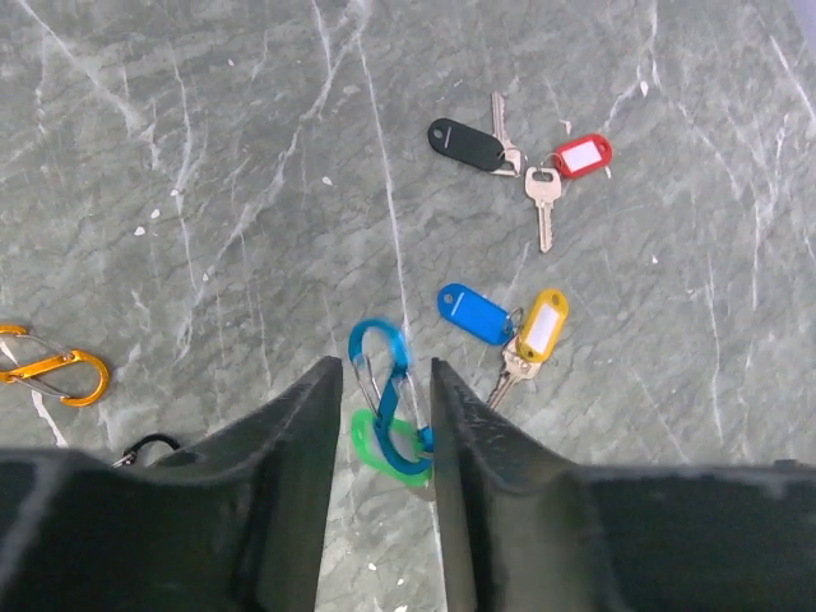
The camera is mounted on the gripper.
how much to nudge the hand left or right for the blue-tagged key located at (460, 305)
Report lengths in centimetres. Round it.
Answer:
Right 3 centimetres.
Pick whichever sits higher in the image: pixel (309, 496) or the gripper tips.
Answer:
The gripper tips.
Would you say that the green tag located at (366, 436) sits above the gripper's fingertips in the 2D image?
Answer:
No.
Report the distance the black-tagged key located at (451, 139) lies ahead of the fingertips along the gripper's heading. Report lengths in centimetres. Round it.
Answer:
18 centimetres.
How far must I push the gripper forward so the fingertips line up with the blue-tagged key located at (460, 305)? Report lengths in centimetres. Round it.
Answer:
10 centimetres.
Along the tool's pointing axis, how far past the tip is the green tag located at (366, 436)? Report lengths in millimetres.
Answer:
33 millimetres.
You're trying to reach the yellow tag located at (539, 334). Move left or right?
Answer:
Right.
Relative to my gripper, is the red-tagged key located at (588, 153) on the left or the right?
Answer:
Right.
